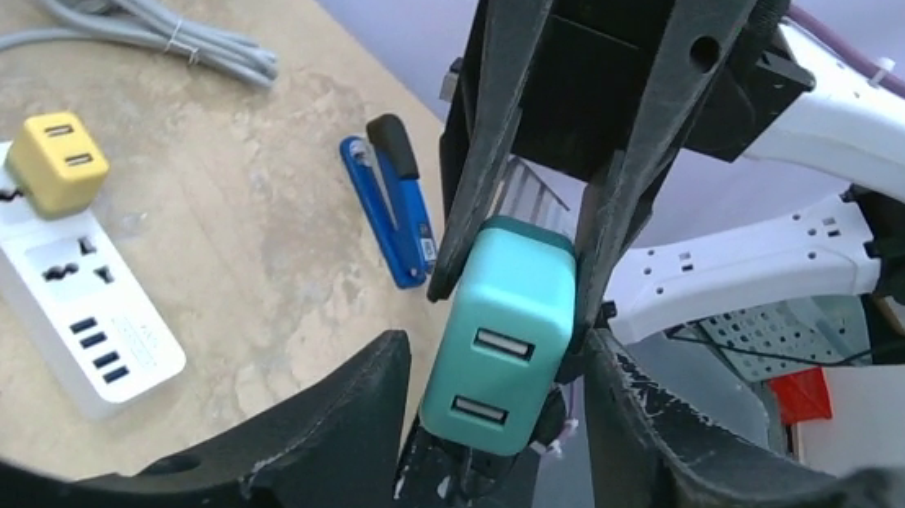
Carrying the yellow adapter to the teal plug means a horizontal move to the right in the frame.
The side of the image the teal plug must move toward to reach the white power strip is the left.
Sliding the yellow adapter over to the white power strip would move it in the image in this vertical direction: down.
Compared with the teal plug, the white power strip is, in distance from the camera, farther.
Vertical direction in the photo, the yellow adapter to the teal plug: down.
